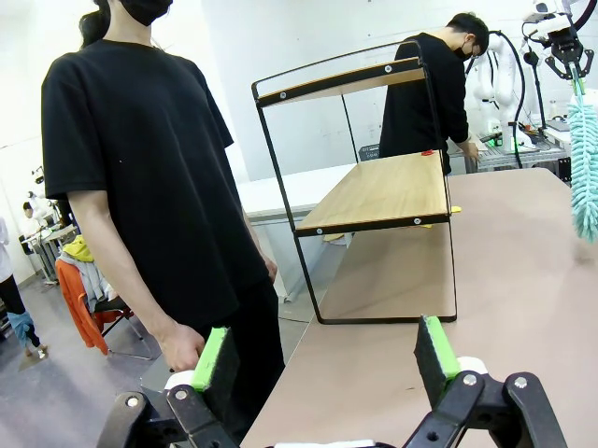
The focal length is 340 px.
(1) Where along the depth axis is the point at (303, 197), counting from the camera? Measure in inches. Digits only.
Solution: 49.7
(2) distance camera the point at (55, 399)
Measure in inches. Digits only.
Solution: 65.1
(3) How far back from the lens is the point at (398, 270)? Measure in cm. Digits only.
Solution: 59.2
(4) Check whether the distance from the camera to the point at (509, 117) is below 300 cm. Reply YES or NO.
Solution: YES
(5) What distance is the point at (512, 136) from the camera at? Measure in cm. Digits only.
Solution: 176.5
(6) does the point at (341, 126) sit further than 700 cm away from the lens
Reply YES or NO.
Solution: NO
